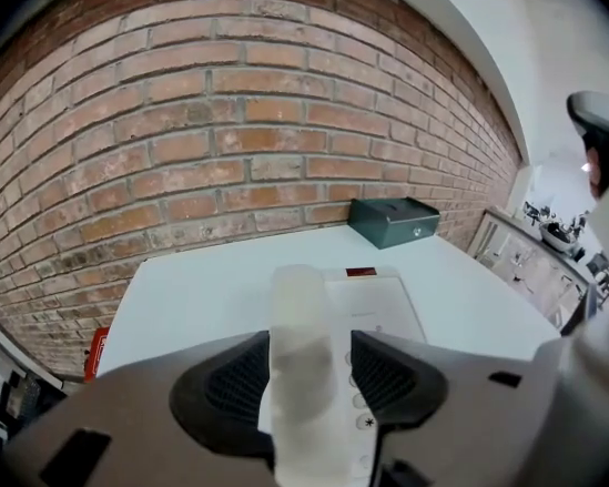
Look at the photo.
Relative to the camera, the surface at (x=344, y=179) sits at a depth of 411 millimeters.
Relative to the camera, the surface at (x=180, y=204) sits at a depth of 302 millimeters.
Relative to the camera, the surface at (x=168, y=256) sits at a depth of 332 millimeters.
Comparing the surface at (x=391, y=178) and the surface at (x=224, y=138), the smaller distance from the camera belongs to the surface at (x=224, y=138).
